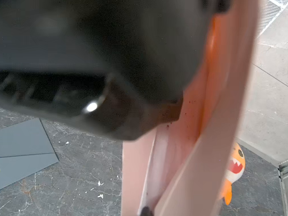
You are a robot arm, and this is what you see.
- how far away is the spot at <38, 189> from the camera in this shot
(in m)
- 0.376 metres
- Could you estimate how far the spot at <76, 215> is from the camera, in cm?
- 37.2 centimetres
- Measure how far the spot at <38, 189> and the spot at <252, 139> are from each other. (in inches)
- 26.2 inches
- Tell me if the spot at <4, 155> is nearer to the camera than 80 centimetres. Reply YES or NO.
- YES
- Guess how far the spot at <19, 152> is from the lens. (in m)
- 0.398 metres
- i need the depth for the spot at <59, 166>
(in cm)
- 41.1 centimetres
